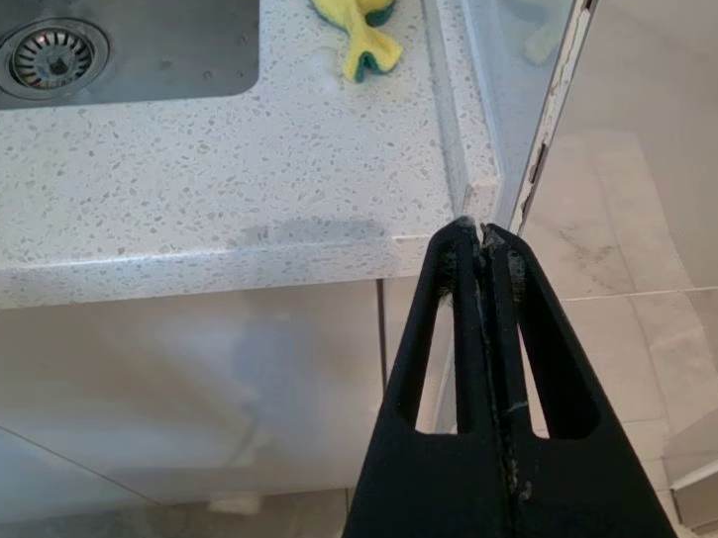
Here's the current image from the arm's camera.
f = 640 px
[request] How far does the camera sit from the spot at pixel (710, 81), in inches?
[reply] Depth: 7.6 in.
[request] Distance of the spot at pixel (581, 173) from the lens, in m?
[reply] Depth: 0.235 m.
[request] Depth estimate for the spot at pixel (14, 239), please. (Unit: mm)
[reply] About 308 mm.
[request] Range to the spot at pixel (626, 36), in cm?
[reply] Somewhere near 17.6 cm.
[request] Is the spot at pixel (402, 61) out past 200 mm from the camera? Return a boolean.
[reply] True
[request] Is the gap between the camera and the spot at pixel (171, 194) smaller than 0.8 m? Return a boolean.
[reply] True
